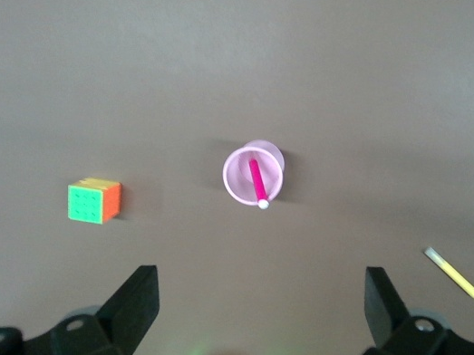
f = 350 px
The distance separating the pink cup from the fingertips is 428 mm.
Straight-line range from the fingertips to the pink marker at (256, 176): 385 mm.
